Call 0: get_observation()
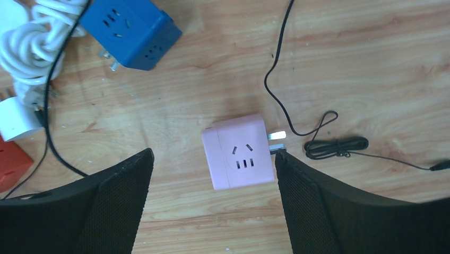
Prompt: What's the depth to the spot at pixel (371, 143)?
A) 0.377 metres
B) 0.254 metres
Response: B)

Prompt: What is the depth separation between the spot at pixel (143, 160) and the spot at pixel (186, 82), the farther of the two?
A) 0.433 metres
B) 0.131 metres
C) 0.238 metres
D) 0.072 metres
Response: B)

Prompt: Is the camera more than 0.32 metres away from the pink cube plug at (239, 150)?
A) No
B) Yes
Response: A)

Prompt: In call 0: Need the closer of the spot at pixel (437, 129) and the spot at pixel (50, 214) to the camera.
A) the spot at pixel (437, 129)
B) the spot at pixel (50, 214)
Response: B)

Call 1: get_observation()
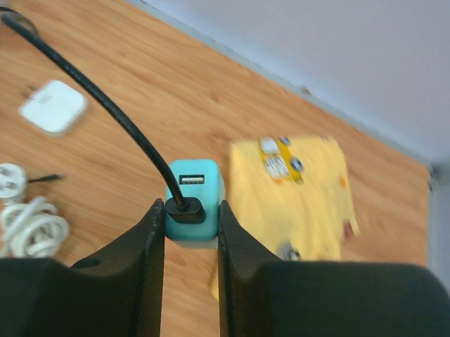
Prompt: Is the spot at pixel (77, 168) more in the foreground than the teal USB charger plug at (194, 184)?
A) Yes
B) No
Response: B)

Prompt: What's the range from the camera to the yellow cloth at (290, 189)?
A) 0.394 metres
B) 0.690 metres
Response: A)

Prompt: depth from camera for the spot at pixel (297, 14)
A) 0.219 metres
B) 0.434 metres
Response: B)

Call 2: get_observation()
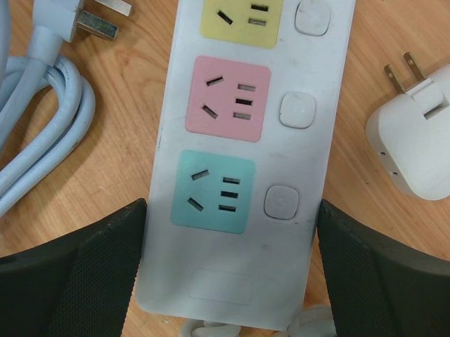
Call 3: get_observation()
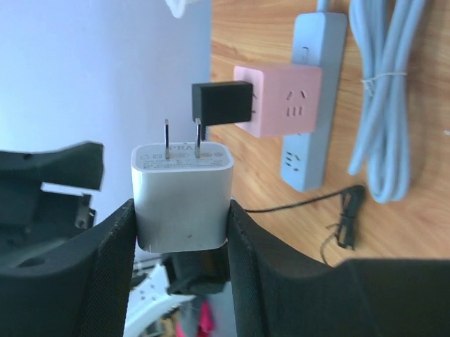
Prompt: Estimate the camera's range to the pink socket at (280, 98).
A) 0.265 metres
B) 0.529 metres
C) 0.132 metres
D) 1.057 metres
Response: A)

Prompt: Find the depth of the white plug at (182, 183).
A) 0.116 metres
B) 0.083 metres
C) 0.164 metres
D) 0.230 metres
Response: A)

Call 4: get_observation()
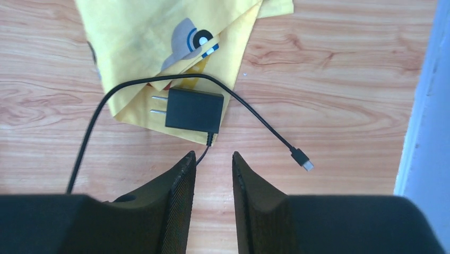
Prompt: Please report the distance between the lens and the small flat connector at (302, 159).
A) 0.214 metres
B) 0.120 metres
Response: A)

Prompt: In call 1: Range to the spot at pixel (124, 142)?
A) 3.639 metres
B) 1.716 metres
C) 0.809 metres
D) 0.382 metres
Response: D)

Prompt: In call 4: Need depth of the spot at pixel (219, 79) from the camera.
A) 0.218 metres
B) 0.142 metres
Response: A)

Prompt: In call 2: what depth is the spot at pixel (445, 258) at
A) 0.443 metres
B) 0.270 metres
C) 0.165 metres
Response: C)

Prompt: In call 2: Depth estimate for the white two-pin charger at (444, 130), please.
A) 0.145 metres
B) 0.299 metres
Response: A)

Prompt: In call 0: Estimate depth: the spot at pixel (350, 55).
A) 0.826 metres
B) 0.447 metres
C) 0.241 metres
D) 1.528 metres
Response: C)

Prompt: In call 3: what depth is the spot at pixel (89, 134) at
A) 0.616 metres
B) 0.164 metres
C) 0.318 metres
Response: A)

